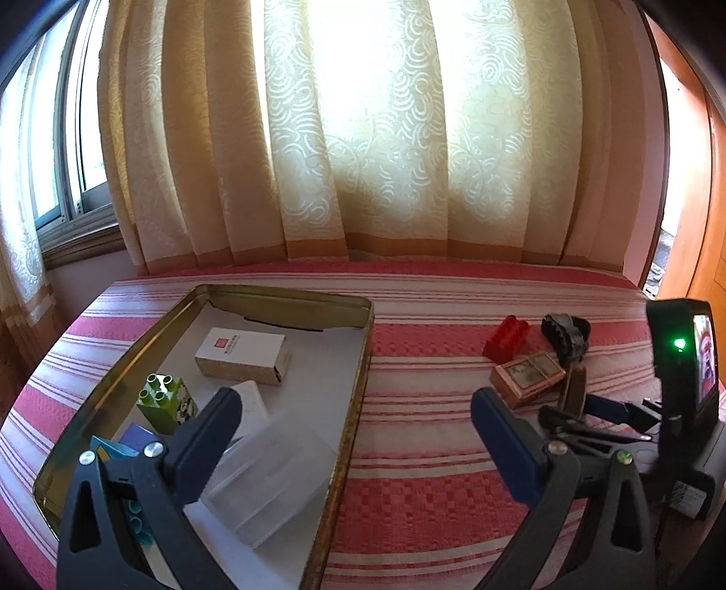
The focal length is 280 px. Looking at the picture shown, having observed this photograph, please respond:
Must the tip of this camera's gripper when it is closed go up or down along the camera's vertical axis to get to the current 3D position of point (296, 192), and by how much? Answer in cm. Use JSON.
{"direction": "up", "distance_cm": 19.8}

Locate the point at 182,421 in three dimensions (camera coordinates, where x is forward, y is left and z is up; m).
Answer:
(0.164, 0.127, -0.082)

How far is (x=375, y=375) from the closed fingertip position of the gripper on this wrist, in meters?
0.113

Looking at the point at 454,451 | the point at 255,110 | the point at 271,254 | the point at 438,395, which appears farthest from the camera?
the point at 271,254

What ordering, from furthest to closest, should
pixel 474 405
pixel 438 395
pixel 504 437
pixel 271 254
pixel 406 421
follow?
pixel 271 254
pixel 438 395
pixel 406 421
pixel 474 405
pixel 504 437

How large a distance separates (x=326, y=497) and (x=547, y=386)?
0.206m

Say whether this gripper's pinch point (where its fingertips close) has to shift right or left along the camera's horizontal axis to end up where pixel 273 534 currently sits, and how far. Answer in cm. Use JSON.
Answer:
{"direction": "left", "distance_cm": 4.7}

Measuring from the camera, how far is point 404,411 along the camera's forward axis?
20.6 centimetres

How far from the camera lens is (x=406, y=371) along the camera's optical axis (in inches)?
9.58

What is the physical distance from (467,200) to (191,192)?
0.426 meters

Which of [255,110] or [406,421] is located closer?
[406,421]

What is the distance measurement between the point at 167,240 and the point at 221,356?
0.316 metres

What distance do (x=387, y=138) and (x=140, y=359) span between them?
39.1 cm

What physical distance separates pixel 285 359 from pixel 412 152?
0.305 meters

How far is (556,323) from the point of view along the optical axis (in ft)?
0.831

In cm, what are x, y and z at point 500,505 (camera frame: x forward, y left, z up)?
(13.1, -9.6, -12.9)

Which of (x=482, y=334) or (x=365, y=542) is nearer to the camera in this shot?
(x=365, y=542)

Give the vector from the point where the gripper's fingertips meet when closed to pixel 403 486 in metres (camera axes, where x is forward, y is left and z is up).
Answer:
(0.022, -0.032, -0.080)

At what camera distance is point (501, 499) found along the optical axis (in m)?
0.135

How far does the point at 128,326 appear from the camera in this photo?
290 mm

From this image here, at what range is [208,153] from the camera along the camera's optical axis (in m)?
0.313

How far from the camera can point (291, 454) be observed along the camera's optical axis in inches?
5.70

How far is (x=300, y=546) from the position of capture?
11.3 cm

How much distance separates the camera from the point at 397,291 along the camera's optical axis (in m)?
0.361

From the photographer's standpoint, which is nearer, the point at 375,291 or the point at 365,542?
the point at 365,542

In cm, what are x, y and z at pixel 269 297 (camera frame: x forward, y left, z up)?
(26.9, 8.6, 1.3)
